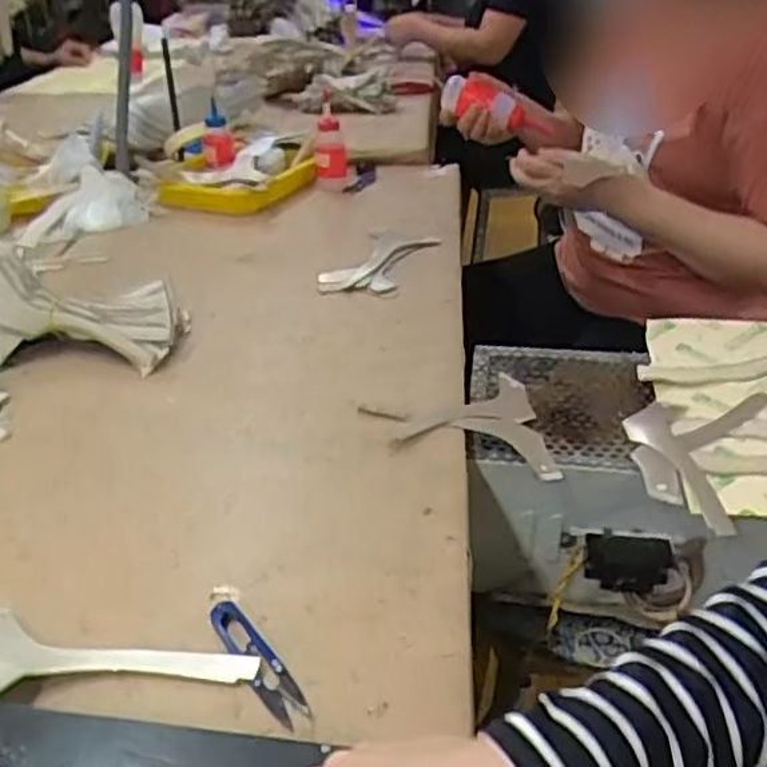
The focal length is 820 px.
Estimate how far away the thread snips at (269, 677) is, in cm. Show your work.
Edges: (222, 597), (309, 718)
Real size ≈ 9.1 cm
Apparent size = √((309 - 222)² + (718 - 597)²) = 149 px
Depth = focal length × real size / apparent size = 820 × 9.1 / 149 = 50.1 cm
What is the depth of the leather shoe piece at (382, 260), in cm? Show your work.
Edges: (318, 289), (441, 241)
Real size ≈ 17.2 cm
Apparent size = √((441 - 318)² + (289 - 241)²) = 132 px
Depth = focal length × real size / apparent size = 820 × 17.2 / 132 = 106.8 cm
